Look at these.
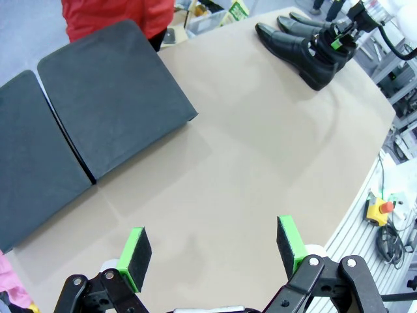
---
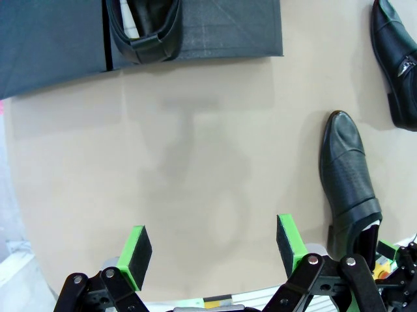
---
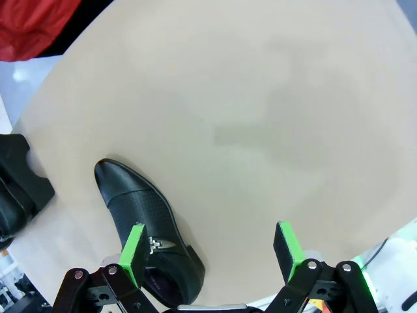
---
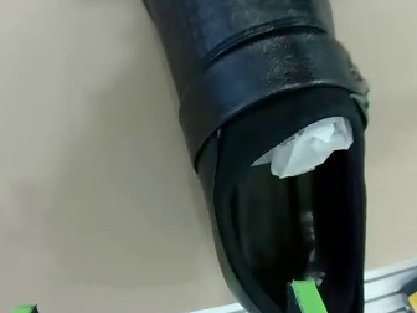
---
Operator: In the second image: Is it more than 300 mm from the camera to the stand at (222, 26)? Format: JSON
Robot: {"value": false}
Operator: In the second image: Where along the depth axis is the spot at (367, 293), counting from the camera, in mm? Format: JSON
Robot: {"value_mm": 66}
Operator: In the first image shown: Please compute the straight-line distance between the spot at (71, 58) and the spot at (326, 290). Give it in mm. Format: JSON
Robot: {"value_mm": 460}
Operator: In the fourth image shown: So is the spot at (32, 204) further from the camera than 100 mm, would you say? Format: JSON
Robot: {"value": true}
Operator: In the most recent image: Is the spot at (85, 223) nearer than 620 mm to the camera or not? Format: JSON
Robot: {"value": true}
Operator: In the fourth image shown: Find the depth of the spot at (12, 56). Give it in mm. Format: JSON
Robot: {"value_mm": 214}
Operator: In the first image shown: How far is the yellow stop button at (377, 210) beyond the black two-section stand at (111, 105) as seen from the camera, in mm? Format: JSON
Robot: {"value_mm": 265}
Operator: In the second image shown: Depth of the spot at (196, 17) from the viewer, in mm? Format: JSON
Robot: {"value_mm": 244}
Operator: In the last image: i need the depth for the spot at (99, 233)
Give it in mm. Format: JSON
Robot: {"value_mm": 255}
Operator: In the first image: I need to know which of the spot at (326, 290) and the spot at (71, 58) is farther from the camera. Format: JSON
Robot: {"value": "spot at (71, 58)"}
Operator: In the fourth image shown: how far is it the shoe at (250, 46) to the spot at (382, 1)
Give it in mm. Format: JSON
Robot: {"value_mm": 134}
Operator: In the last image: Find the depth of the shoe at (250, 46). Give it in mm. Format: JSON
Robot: {"value_mm": 155}
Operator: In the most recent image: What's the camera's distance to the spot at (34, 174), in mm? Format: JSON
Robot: {"value_mm": 237}
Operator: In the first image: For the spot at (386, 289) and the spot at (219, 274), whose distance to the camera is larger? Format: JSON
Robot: {"value": "spot at (386, 289)"}
